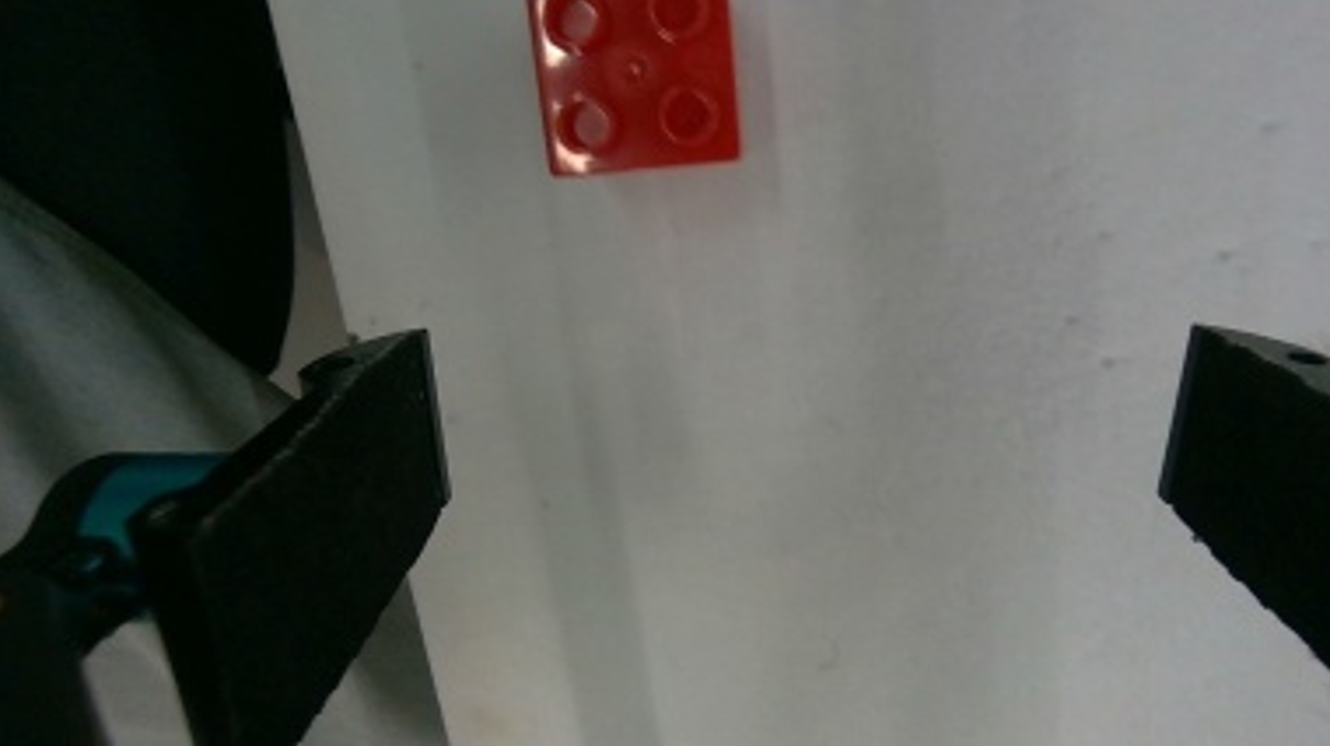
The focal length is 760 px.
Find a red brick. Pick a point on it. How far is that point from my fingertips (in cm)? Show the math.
Where the fingertips would meet: pixel (779, 369), depth ≈ 11.2 cm
Red brick: pixel (635, 64), depth ≈ 11.8 cm
Forward = object depth − fingertip depth = 11.8 − 11.2 = 0.6 cm
Right of the fingertips ≈ -2.2 cm
Down from the fingertips ≈ -4.7 cm
Straight-line distance = √(forward² + right² + down²) = √(0.6² + (-2.2)² + (-4.7)²) = 5.2 cm
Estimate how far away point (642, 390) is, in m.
0.173
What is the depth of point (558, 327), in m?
0.169
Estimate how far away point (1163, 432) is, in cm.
17.8
